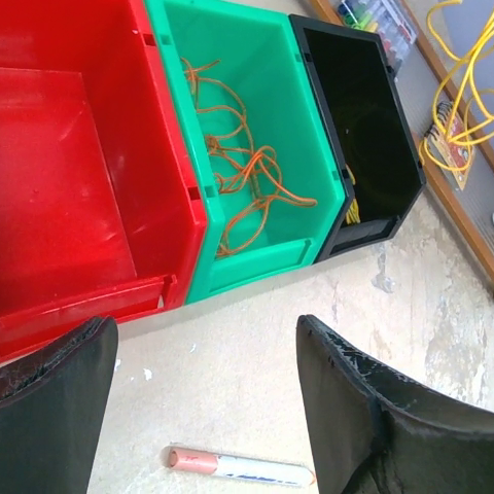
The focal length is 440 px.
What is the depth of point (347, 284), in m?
0.415
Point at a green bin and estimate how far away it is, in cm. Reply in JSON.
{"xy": [207, 30], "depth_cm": 28.9}
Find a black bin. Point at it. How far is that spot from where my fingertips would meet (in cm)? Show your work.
Where the fingertips would meet: pixel (204, 326), depth ≈ 14.8 cm
Black bin: pixel (350, 71), depth ≈ 39.9 cm
Forward = object depth − fingertip depth = 39.9 − 14.8 = 25.1 cm
Right of the fingertips ≈ 11.9 cm
Down from the fingertips ≈ -18.8 cm
Distance = √(forward² + right² + down²) = √(25.1² + 11.9² + (-18.8)²) = 33.5 cm
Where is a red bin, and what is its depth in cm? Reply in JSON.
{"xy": [29, 82], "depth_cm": 27.3}
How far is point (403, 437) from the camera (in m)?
0.061
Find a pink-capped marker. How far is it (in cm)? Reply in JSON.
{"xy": [189, 460], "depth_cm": 27.4}
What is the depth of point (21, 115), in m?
0.266
